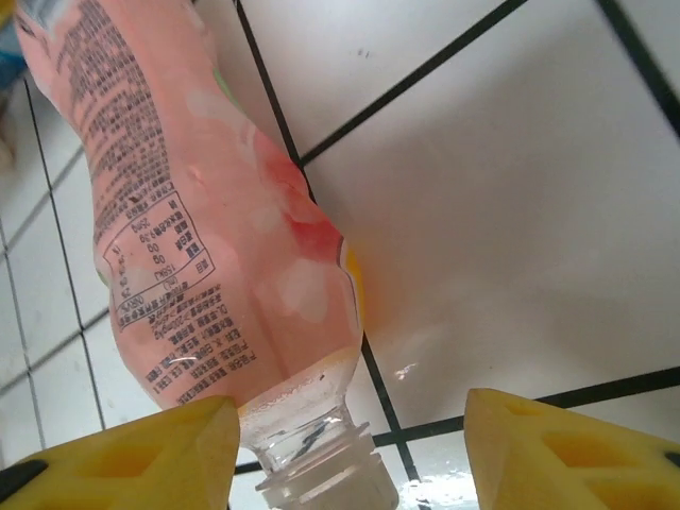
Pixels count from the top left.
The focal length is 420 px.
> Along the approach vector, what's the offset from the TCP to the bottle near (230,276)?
Depth-wise, along the approach, the bottle near (230,276) lies in front of the fingers by 1.7 centimeters.
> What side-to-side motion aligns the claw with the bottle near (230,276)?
To line the gripper up with the bottle near (230,276), it needs to move 2.7 centimeters to the left.
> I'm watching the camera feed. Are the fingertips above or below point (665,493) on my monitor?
The fingertips appear above point (665,493) in the image.
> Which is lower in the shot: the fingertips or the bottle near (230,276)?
The fingertips are lower in the shot.
